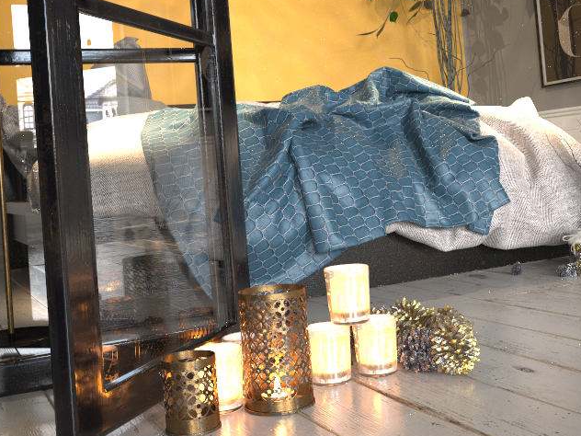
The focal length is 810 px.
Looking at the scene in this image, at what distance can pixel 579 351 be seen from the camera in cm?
152

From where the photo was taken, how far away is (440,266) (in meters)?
2.57

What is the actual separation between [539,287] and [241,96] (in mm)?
2675

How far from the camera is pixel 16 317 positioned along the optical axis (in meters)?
1.58

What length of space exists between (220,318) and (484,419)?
0.62 m

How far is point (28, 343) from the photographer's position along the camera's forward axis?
159cm

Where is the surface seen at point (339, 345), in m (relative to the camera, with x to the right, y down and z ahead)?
(0.09, 0.22, 1.43)

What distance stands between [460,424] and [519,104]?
1.87m

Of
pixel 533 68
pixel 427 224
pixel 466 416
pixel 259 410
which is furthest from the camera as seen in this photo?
pixel 533 68

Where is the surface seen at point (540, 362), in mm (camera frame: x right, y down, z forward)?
(445, 257, 1464)

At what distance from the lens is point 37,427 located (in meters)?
1.36

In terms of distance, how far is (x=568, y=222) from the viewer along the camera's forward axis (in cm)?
255

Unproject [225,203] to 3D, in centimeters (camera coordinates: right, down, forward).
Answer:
(-13, -3, 168)

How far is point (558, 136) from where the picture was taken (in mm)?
2737

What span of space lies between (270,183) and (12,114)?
0.81m

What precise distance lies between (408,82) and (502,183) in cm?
67

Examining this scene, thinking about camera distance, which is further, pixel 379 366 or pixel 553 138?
pixel 553 138

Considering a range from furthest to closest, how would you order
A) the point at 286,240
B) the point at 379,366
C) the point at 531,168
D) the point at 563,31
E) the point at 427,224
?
the point at 563,31, the point at 531,168, the point at 427,224, the point at 286,240, the point at 379,366

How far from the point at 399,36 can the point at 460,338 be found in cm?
386

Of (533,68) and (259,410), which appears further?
(533,68)

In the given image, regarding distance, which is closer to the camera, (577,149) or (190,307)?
(190,307)

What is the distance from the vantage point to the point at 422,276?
2.54 m

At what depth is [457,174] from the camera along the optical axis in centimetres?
244
